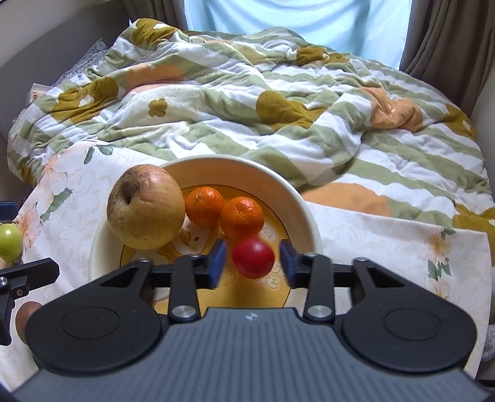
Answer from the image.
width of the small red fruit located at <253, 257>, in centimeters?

Approx. 3.0 cm.

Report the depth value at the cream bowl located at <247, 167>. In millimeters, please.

Approx. 214 mm.

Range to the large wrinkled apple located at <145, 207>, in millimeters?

Approx. 157 mm.

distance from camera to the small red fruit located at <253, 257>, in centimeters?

Approx. 14.5 cm.

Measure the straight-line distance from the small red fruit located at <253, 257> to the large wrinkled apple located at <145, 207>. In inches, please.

Approx. 3.3 in.

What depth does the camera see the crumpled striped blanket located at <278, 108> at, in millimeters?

Approx. 548 mm.

